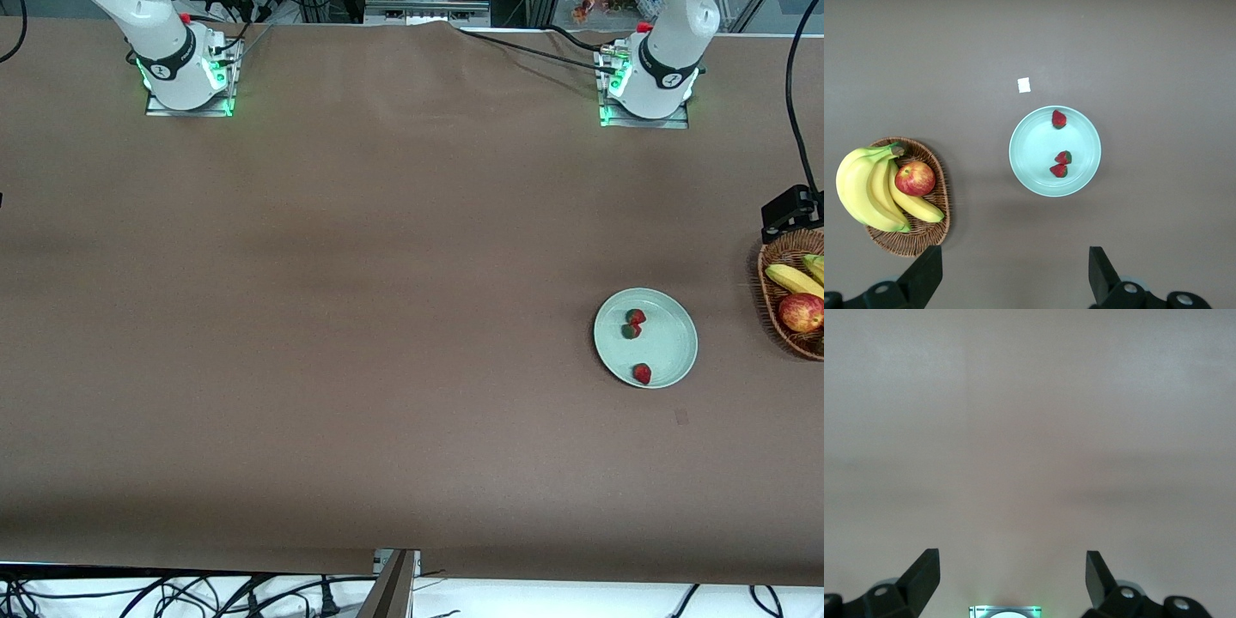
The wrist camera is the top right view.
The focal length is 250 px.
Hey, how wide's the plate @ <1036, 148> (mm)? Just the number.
198
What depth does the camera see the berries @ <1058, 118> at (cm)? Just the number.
53.1
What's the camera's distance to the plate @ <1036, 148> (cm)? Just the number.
55.5
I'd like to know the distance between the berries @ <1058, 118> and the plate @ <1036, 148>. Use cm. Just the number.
8.3
